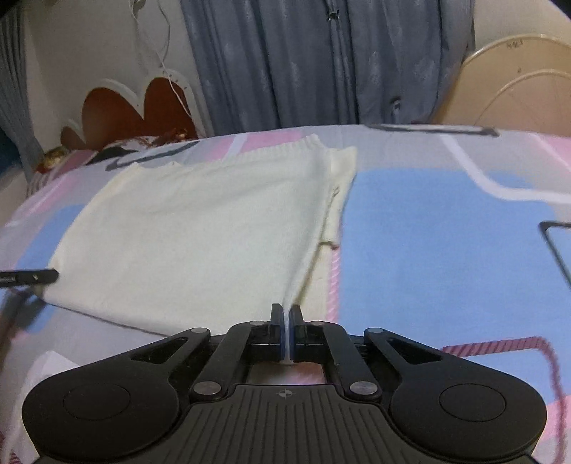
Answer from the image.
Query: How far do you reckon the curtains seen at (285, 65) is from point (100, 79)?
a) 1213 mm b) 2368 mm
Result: a)
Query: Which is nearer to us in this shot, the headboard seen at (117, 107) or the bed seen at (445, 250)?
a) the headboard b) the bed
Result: b)
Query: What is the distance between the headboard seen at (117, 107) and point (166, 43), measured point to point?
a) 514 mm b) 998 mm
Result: a)
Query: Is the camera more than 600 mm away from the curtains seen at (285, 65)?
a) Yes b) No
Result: a)
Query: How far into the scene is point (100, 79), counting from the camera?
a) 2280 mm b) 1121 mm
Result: b)
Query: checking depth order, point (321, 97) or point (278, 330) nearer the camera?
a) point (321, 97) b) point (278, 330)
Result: b)
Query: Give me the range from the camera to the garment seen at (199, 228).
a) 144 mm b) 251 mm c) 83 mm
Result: b)
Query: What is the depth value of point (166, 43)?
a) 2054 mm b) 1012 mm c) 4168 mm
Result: b)
